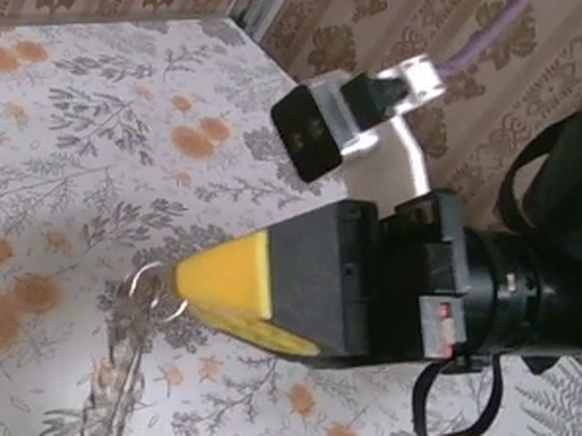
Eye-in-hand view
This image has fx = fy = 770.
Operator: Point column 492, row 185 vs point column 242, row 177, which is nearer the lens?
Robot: point column 242, row 177
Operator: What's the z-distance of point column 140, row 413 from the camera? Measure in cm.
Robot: 43.9
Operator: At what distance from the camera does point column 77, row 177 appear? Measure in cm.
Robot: 55.2
